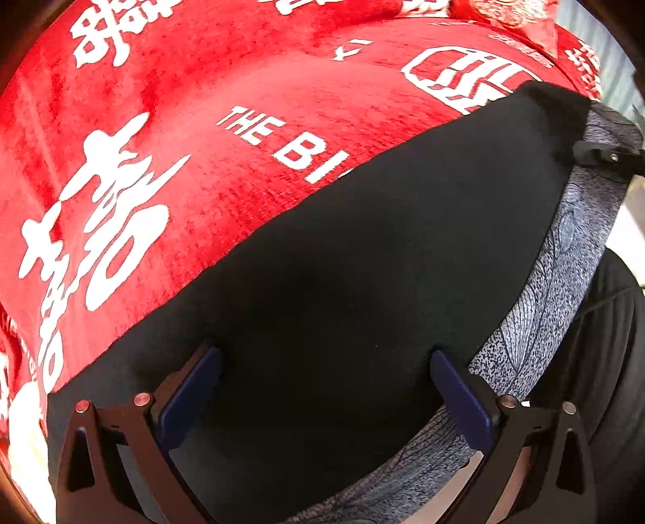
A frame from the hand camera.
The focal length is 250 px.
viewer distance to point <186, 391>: 7.2 cm.
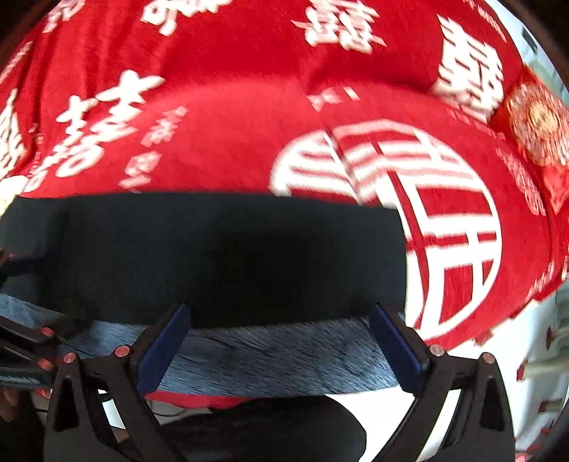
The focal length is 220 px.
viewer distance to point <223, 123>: 23.7 cm.
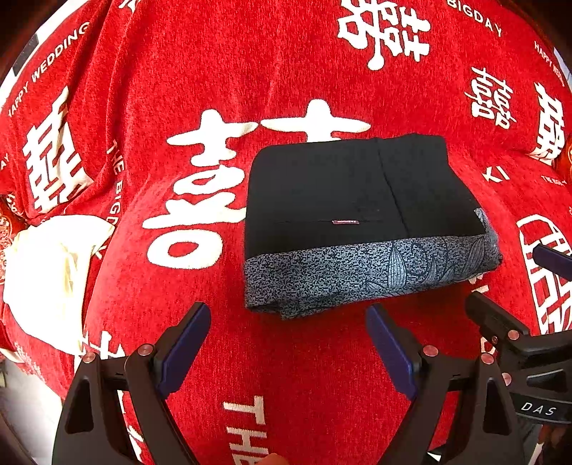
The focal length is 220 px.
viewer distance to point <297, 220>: 18.4 cm.
